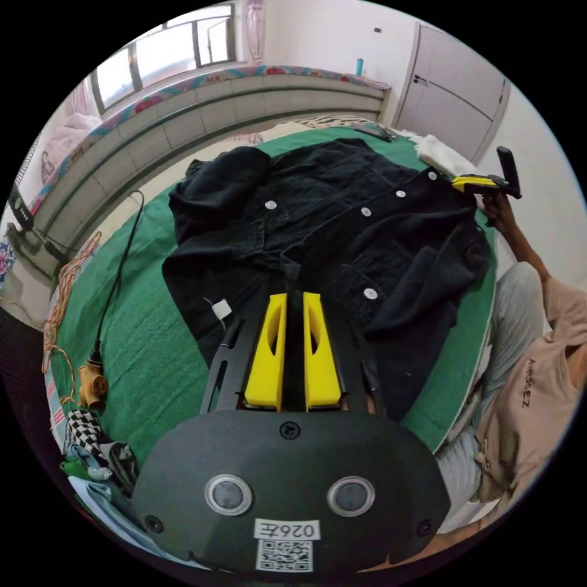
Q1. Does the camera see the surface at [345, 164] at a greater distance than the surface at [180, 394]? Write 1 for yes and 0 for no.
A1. 1

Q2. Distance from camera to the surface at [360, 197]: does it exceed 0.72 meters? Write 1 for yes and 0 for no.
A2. 0

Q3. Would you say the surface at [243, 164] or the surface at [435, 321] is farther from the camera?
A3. the surface at [243, 164]

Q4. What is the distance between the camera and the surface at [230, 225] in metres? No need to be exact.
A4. 0.25 meters

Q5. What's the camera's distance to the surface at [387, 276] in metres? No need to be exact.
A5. 0.24 meters

